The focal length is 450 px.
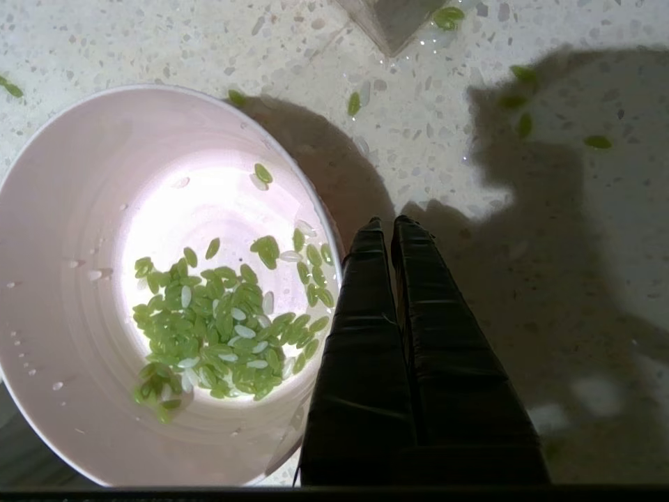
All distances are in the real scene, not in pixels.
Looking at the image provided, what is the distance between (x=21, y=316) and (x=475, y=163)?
162 mm

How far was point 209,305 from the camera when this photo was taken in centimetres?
16.6

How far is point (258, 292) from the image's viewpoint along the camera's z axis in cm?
16.2

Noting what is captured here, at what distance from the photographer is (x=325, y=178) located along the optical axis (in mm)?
162

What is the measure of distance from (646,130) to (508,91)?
45 mm

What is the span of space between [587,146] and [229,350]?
5.52 inches

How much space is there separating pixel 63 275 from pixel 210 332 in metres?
0.055

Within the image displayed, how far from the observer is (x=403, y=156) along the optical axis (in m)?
0.157

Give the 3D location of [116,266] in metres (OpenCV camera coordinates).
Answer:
(-0.082, 0.006, 0.173)

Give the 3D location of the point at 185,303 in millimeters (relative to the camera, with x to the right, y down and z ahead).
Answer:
(-55, 19, 168)

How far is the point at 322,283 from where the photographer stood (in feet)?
0.511

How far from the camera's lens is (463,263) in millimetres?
152

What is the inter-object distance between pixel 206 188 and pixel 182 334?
5.4 centimetres

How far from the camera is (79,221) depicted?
16.2cm

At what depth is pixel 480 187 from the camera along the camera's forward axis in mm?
151

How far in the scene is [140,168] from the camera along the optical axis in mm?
160

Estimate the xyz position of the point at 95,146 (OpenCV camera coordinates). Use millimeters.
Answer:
(-77, -34, 149)

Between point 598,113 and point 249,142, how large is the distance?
11.3 cm
